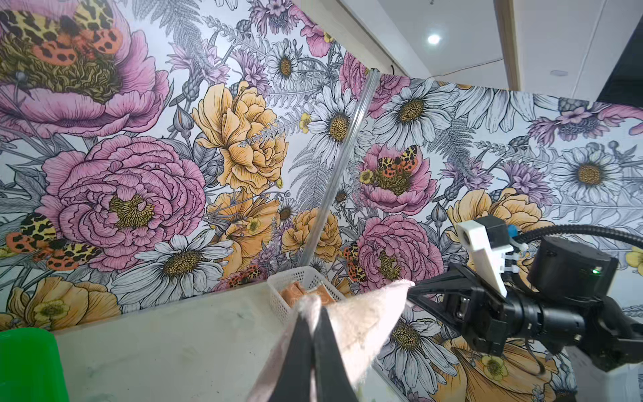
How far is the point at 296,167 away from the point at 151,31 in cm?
54.6

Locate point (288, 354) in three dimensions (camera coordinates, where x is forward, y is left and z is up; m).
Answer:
(0.070, 0.008, -0.046)

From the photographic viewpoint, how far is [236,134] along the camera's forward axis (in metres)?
0.689

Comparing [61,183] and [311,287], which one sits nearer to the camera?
[61,183]

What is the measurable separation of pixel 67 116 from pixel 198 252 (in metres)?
0.463

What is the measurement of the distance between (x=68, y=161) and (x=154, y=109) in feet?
0.646

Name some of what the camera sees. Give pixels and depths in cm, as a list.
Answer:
- white basket [305,276]: 100.3 cm

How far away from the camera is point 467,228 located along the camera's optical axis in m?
0.285

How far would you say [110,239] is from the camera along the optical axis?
0.580 meters

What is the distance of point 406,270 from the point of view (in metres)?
0.814

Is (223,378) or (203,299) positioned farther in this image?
(203,299)

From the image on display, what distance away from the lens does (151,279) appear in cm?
68.9

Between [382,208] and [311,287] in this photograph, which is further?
[311,287]

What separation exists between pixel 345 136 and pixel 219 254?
0.677m

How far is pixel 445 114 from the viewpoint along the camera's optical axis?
29.74 inches

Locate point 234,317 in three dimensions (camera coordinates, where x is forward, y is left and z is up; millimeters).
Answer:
(774, 269, -397)

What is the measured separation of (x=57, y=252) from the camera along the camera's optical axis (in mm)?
523

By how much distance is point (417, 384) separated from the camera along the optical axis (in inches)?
30.17
